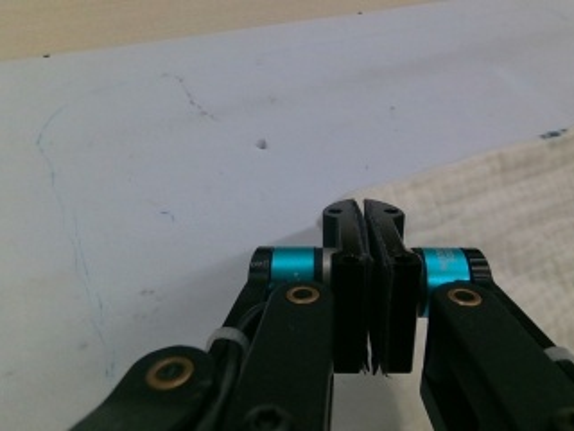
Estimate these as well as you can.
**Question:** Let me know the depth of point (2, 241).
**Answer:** Approx. 0.159 metres

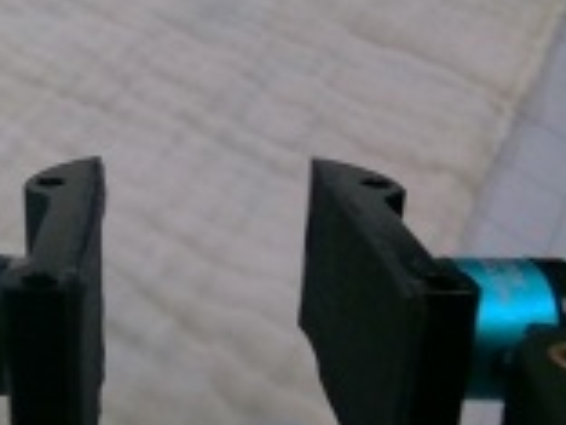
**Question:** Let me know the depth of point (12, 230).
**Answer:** Approx. 0.150 metres

